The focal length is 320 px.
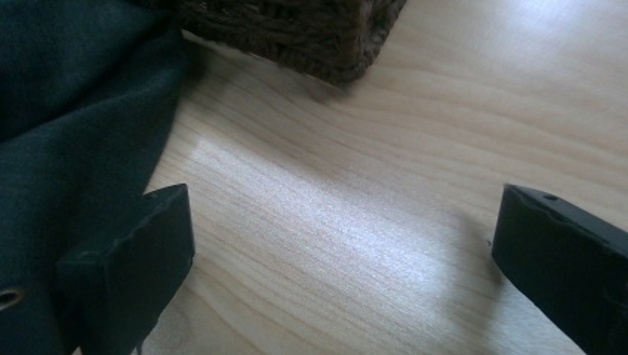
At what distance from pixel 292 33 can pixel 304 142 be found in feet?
0.124

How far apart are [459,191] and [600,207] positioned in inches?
1.81

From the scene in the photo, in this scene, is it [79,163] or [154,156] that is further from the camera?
[154,156]

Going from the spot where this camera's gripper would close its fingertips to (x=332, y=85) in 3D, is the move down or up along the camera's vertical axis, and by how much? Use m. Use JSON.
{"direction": "up", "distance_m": 0.044}

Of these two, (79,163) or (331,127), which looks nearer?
(79,163)

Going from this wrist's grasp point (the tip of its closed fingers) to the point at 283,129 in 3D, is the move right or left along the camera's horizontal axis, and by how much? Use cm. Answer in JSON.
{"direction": "left", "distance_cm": 2.0}

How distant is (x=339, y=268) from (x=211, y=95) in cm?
8.4

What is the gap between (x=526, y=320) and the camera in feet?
0.306

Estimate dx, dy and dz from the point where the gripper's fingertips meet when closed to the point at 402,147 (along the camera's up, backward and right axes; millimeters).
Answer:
(17, -5, 23)

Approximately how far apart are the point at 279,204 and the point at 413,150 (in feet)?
0.171

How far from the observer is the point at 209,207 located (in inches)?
4.31

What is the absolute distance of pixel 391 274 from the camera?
0.099 meters

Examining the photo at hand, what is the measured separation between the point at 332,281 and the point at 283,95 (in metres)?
0.073

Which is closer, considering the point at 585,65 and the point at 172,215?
the point at 172,215

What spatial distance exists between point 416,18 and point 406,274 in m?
0.113

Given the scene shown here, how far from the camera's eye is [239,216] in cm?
10.8

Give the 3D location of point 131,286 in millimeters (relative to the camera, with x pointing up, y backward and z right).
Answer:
(-21, -61, -35)

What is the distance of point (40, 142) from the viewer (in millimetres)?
89

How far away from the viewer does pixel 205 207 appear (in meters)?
0.109

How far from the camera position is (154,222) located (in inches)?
2.67

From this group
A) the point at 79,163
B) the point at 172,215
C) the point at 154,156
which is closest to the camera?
the point at 172,215

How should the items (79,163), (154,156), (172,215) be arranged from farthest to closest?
1. (154,156)
2. (79,163)
3. (172,215)

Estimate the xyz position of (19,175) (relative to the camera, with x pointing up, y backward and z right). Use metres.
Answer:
(0.000, -0.085, -0.078)

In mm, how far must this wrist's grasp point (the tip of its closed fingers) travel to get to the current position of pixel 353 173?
9

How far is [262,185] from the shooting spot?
0.369ft

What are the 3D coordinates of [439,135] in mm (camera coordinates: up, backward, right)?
(16, -119, 47)

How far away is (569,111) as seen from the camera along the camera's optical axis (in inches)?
4.80
